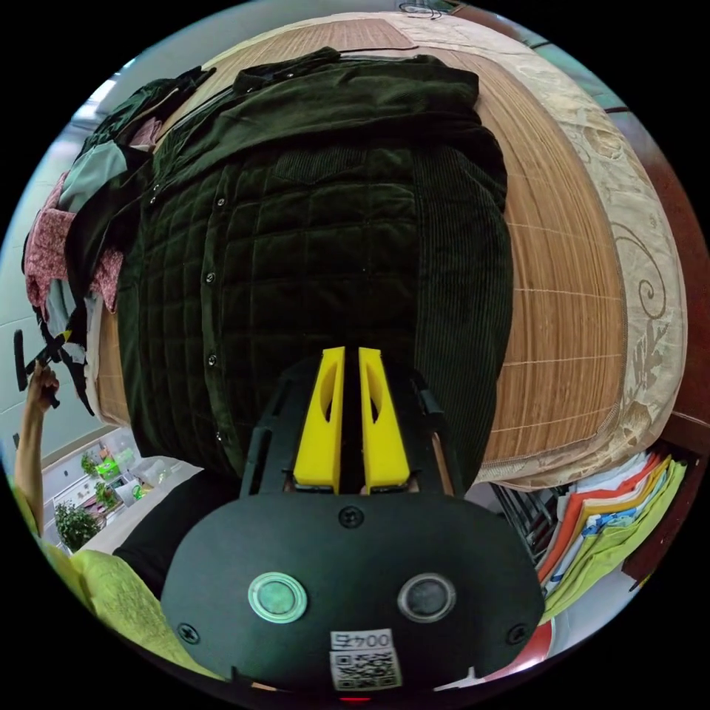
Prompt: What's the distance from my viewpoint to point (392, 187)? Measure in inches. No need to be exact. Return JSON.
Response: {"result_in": 6}

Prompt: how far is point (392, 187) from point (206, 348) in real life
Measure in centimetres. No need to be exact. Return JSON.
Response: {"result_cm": 25}

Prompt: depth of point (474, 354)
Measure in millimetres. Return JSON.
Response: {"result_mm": 148}

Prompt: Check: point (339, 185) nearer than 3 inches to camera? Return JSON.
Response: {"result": false}

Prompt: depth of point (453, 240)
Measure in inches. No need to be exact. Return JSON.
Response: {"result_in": 6}

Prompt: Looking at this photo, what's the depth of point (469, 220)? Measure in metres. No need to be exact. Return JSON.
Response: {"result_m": 0.13}

